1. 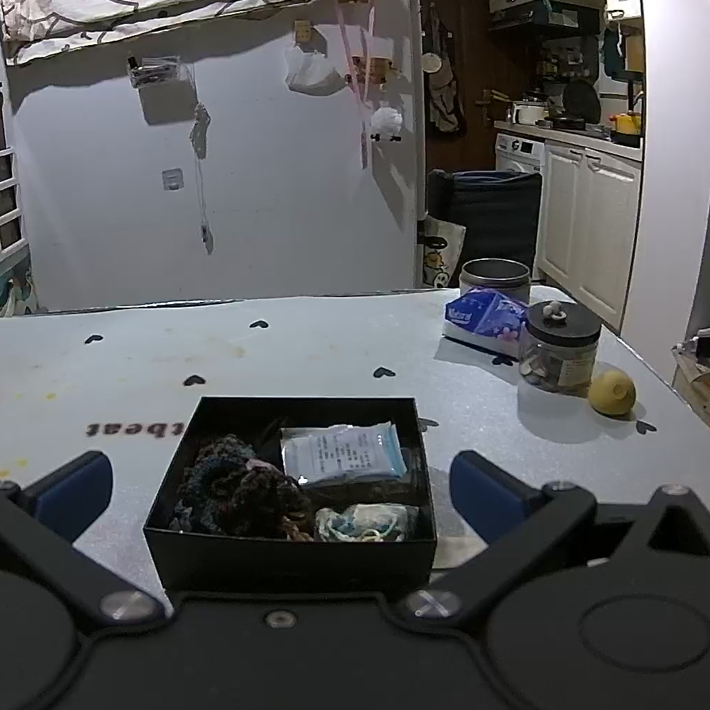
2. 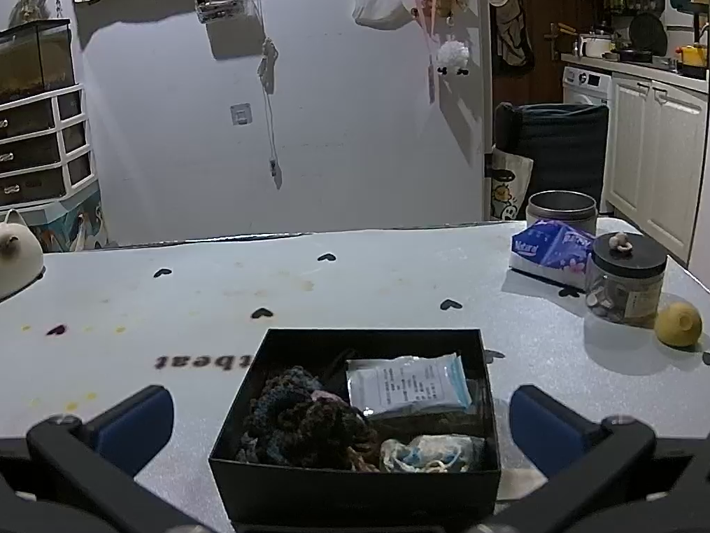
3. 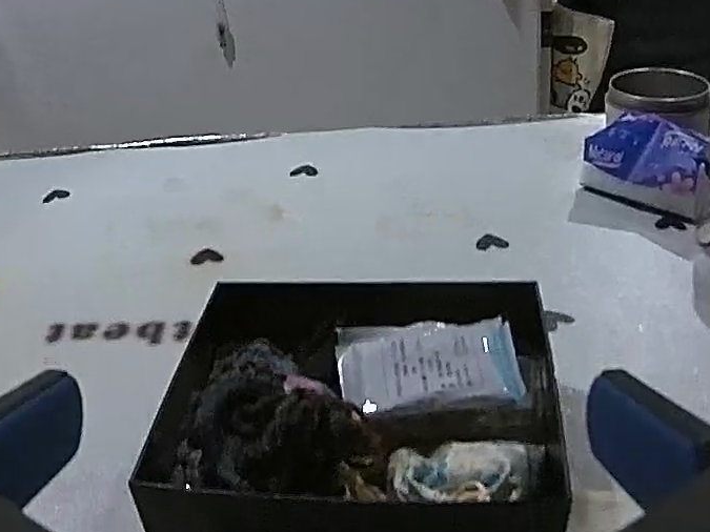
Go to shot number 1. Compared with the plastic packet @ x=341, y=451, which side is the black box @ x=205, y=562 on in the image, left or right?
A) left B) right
A)
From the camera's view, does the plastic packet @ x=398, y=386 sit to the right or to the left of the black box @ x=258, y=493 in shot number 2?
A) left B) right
B)
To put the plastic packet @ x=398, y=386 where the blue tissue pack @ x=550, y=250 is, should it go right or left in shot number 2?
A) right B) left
A)
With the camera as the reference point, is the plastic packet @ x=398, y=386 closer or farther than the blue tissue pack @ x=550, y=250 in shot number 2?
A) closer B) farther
A)
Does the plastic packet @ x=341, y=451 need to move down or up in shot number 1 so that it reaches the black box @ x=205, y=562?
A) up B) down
B)
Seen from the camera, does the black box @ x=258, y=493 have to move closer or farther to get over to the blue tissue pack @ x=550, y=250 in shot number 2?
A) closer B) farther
B)
